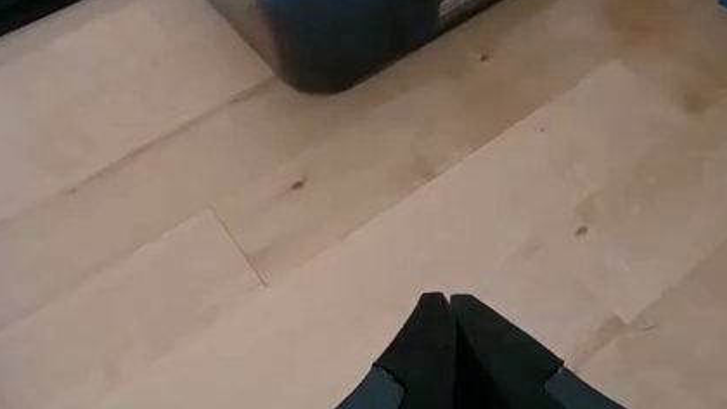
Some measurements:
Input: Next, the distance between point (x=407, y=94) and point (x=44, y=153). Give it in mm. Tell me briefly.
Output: About 169 millimeters apart.
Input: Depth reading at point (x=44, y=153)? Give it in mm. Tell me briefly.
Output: 261 millimeters or so.
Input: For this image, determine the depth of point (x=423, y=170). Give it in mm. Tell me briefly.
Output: 243 millimeters from the camera.
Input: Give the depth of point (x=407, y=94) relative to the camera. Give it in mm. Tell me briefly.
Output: It's about 266 millimeters away.
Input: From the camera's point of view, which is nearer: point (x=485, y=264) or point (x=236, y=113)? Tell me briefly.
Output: Should be point (x=485, y=264).
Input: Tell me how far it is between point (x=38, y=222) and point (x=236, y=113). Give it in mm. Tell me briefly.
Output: Roughly 96 millimeters.
